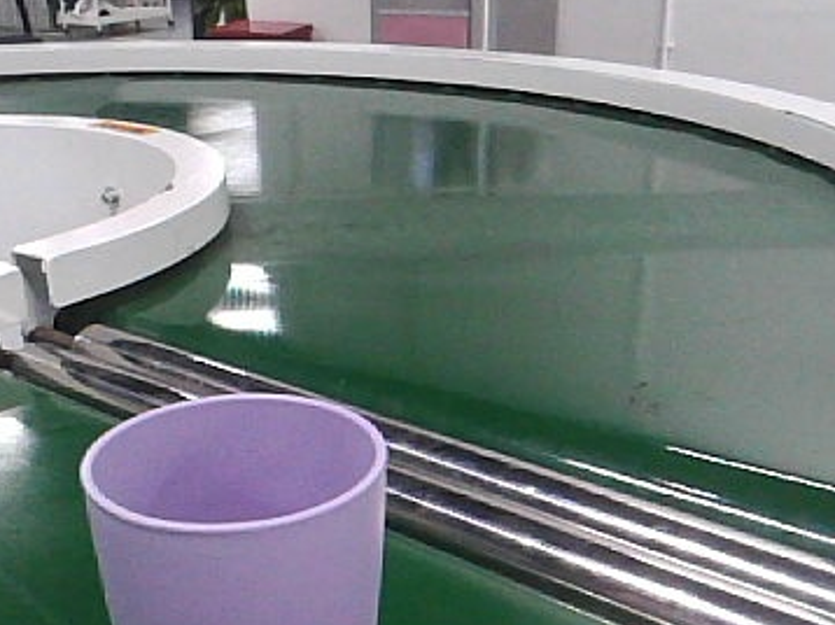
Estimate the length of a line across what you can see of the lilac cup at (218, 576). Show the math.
True size ≈ 7.0 cm
Endpoints: (105, 603), (382, 539)
Size in the image = √((382 - 105)² + (603 - 539)²) = 284 px
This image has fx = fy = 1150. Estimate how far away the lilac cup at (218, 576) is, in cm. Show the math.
Depth = focal length · true size / size in the image = 1150 · 7.0 / 284 = 28.3 cm
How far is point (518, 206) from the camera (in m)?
0.874
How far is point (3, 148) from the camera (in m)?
1.061
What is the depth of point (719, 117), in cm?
108.1
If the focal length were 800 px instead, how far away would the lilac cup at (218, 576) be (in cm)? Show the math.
Depth = focal length · true size / size in the image = 800 · 7.0 / 284 = 19.7 cm
